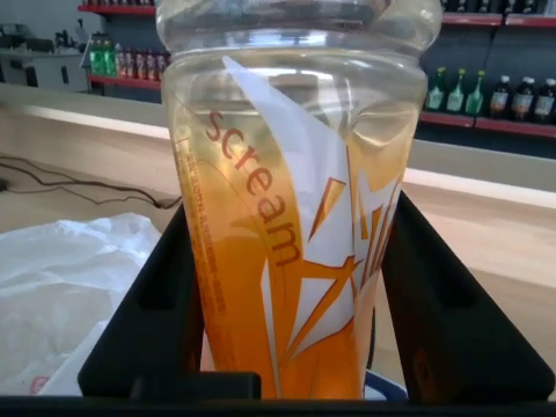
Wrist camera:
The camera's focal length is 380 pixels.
farther object (the surface at (133, 192) | the surface at (53, 72)): the surface at (53, 72)
farther object (the surface at (27, 45) | the surface at (482, 28)): the surface at (27, 45)
farther object (the surface at (428, 178) | the surface at (75, 24)): the surface at (75, 24)
camera range to the surface at (115, 258): 1.4 feet
